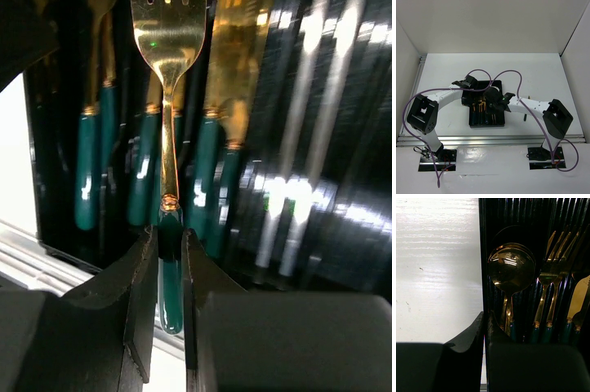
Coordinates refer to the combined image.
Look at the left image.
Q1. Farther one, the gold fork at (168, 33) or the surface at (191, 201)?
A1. My answer is the surface at (191, 201).

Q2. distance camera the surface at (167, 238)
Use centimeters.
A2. Maybe 14.3 cm.

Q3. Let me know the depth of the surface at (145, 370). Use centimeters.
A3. The surface at (145, 370) sits about 9.4 cm away.

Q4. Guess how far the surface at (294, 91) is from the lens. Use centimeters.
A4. The depth is 16.3 cm.

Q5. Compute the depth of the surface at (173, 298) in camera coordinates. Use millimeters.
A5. The surface at (173, 298) sits about 148 mm away.

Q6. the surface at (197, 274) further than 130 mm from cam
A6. No

